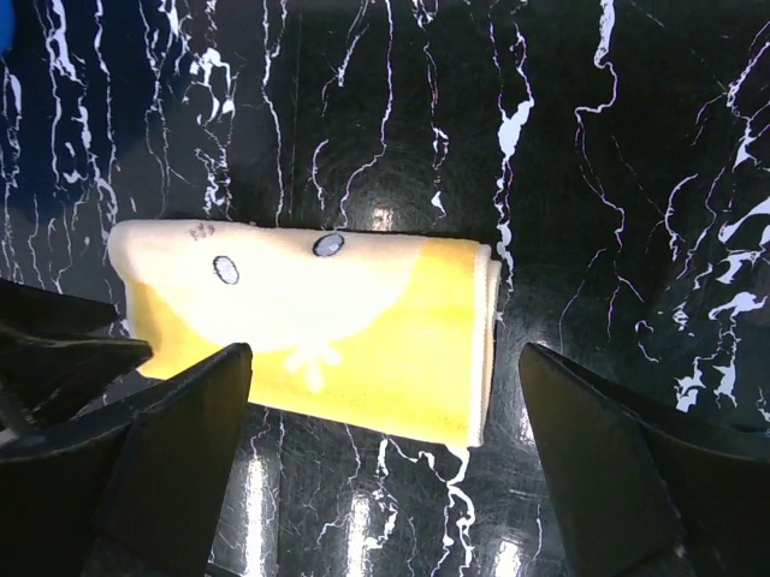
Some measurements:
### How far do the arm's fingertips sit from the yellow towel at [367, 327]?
4.6 inches

